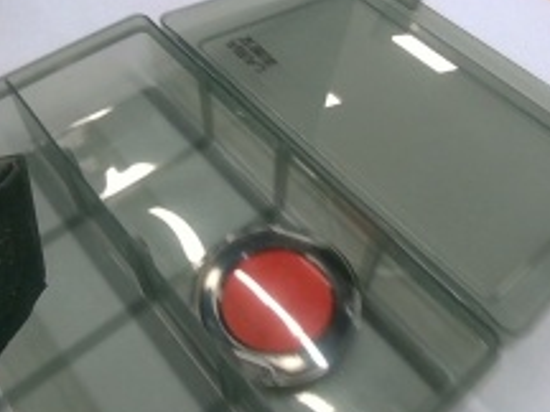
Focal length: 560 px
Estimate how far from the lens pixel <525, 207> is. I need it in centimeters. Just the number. 23.6
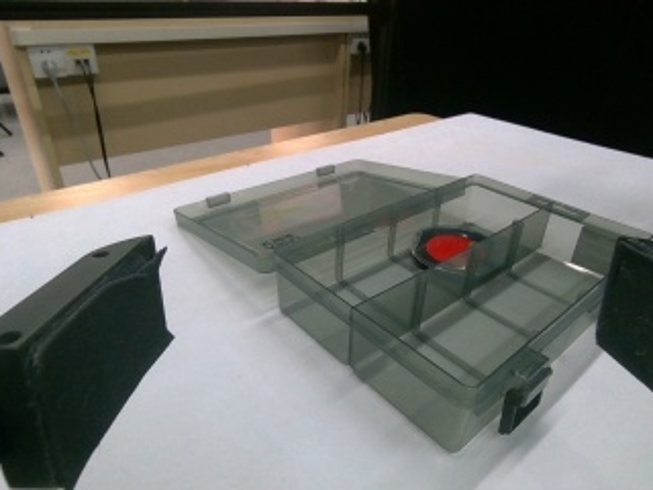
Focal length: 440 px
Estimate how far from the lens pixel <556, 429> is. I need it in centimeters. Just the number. 19.5
